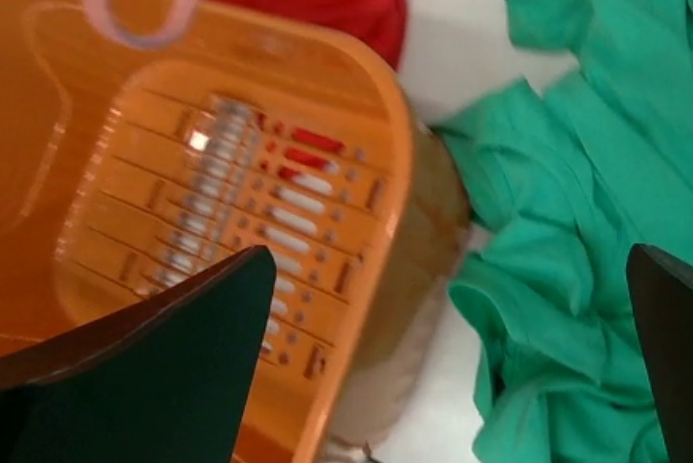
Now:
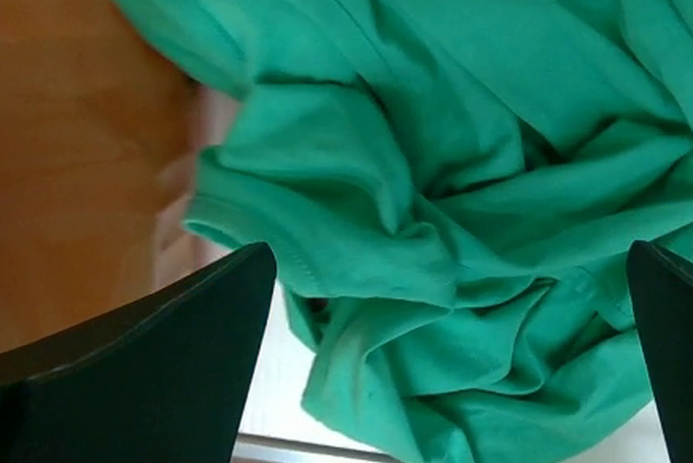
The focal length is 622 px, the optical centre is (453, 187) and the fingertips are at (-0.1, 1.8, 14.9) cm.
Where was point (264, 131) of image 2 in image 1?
[513, 243]
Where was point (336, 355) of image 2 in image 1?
[514, 396]
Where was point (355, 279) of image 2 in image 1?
[545, 337]
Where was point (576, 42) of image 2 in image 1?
out of view
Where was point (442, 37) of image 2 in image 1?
[631, 211]
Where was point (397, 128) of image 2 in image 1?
[591, 261]
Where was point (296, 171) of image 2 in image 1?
[527, 268]
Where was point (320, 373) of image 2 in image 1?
[498, 410]
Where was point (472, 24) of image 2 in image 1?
[649, 208]
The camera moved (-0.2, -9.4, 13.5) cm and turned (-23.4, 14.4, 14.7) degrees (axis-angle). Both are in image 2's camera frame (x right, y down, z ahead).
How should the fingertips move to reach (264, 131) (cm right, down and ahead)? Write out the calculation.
In image 1: (513, 243)
Lens distortion: small
Corrected for the turn = (513, 243) rotated by (23.4, -14.4, -14.7) degrees = (333, -14)
Disparity in y = -14 − 131 = -145 px
Pixels from centre = -14 − 187 = -201 px
Depth = (focal length × move down − pixels from centre × move ahead) / disparity = (622 × (-9.4) − (-201) × 13.5) / (-145) = (-5846.8 − (-2713.5)) / (-145) = -3133.3 / (-145) = 21.6 cm
Right of the camera = (x − centre x) × depth / focal length = (264 − 453) × 21.6 / 622 = -6.6 cm
Down from the camera = (y − centre y) × depth / focal length = (131 − 187) × 21.6 / 622 = -1.9 cm
Offset = (right, down, depth) − fingertips = (-6.6, -1.9, 21.6) − (-0.1, 1.8, 14.9) = (-6.5, -3.7, 6.7) cm
Between the fingers? no
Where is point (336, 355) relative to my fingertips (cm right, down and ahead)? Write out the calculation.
In image 1: (514, 396)
Lens distortion: small
Corrected for the turn = (514, 396) rotated by (23.4, -14.4, -14.7) degrees = (374, 135)
Disparity in y = 135 − 355 = -220 px
Pixels from centre = 135 − 187 = -52 px
Depth = (focal length × move down − pixels from centre × move ahead) / disparity = (622 × (-9.4) − (-52) × 13.5) / (-220) = (-5846.8 − (-702)) / (-220) = -5144.8 / (-220) = 23.4 cm
Right of the camera = (x − centre x) × depth / focal length = (336 − 453) × 23.4 / 622 = -4.4 cm
Down from the camera = (y − centre y) × depth / focal length = (355 − 187) × 23.4 / 622 = 6.3 cm
Offset = (right, down, depth) − fingertips = (-4.4, 6.3, 23.4) − (-0.1, 1.8, 14.9) = (-4.3, 4.5, 8.5) cm
Between the fingers? no
